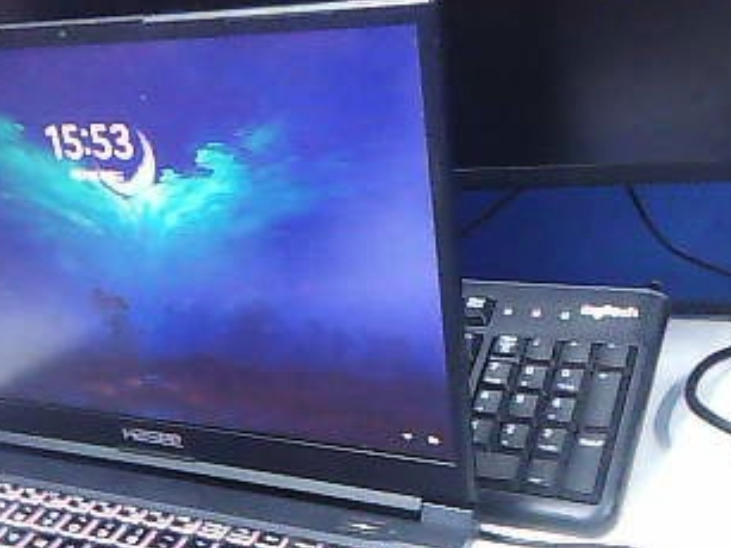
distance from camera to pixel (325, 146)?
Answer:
458 millimeters or so.
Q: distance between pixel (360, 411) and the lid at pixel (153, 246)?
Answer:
It's about 127 millimeters.
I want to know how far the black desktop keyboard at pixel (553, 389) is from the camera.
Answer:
Around 559 millimeters.
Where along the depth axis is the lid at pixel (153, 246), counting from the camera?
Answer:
518 millimeters or so.
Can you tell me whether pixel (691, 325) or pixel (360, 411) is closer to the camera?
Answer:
That's pixel (360, 411).
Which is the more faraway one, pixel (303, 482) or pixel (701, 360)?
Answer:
Pixel (701, 360) is further away.
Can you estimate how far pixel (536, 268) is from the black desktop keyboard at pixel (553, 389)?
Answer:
Straight line: 210 millimeters.
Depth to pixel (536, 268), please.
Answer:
Around 758 millimeters.
